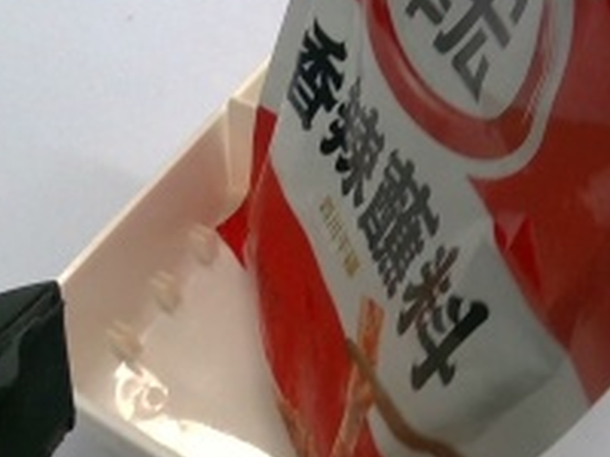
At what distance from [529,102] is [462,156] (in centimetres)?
2.2

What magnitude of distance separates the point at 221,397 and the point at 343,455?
82 millimetres

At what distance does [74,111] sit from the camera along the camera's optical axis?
338 mm

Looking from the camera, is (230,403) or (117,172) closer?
(230,403)

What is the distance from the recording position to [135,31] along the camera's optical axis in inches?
14.88

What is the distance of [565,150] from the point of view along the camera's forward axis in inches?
4.09

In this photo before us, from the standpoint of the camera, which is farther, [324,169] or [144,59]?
[144,59]

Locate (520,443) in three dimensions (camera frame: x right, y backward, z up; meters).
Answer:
(0.039, -0.118, -0.039)

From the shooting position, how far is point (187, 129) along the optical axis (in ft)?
1.076

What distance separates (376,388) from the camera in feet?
0.509

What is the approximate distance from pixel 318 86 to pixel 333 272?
2.10 inches

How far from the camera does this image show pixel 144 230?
236 mm

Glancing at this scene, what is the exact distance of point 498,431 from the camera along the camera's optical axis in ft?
0.400

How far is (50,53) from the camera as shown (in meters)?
0.368

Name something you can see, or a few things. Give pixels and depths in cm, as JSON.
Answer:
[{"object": "white tray", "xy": [169, 364], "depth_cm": 24.5}, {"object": "red pouch", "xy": [584, 196], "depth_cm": 10.0}]

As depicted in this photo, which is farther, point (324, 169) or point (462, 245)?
point (324, 169)

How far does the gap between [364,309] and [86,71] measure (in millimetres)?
254

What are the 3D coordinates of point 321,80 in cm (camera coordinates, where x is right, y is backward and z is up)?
(0.5, -18.9, 4.1)
